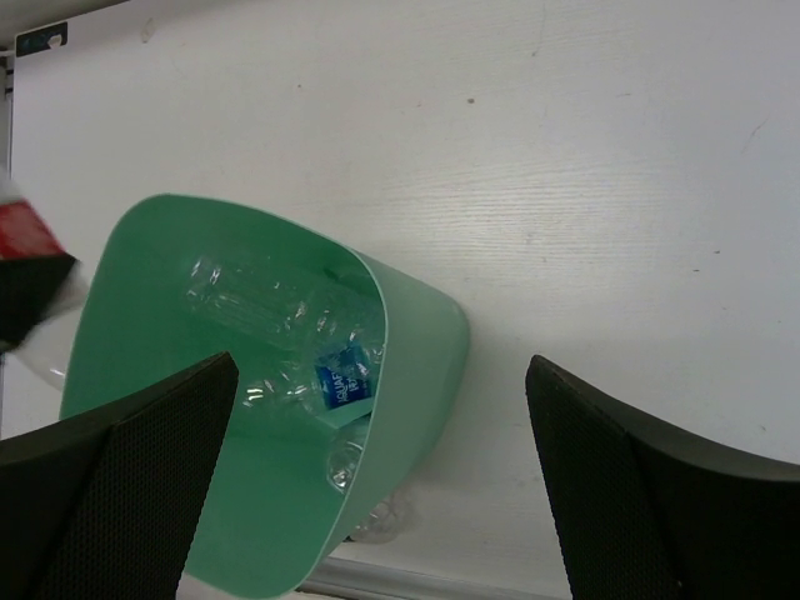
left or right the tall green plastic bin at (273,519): left
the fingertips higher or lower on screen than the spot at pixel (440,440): higher
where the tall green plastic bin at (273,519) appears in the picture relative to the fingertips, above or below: below
